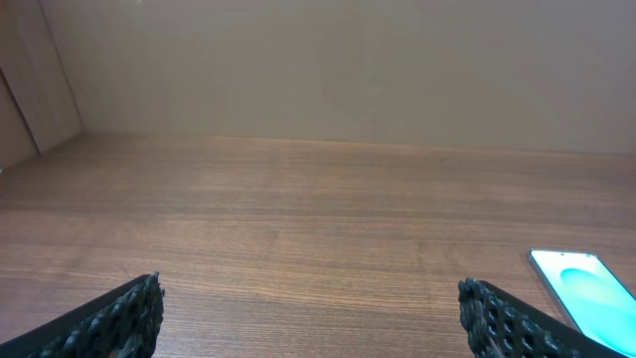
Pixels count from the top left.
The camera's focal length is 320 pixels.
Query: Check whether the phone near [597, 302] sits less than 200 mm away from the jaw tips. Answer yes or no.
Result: No.
